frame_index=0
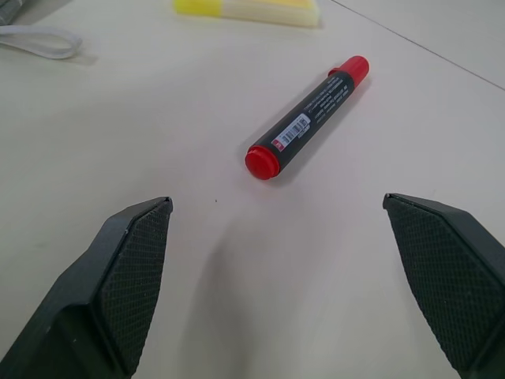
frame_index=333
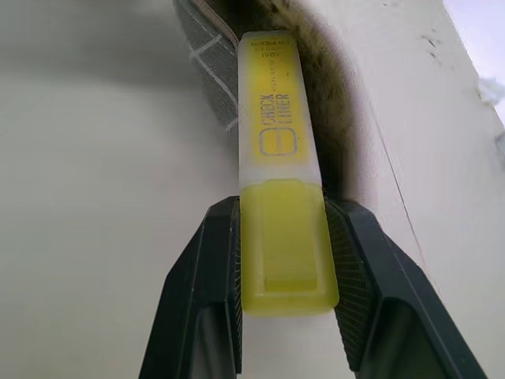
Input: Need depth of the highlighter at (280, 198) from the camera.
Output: 3.4 in
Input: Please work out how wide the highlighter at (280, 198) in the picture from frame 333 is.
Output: 0.9 in
